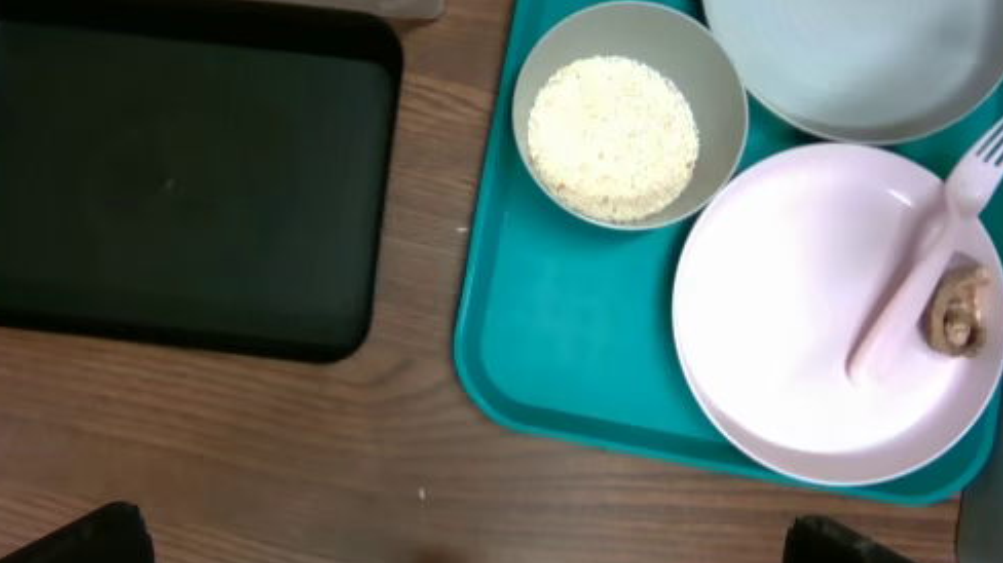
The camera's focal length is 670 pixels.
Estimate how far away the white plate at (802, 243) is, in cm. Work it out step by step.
Actual size ≈ 18.6 cm
Edges: (719, 195), (960, 436)
Size in the image = √((960 − 719)² + (436 − 195)²) = 341 px
Depth = focal length × actual size ÷ size in the image = 670 × 18.6 ÷ 341 = 36.5 cm
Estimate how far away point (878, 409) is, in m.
0.375
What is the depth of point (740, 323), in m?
0.377
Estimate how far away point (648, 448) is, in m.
0.366
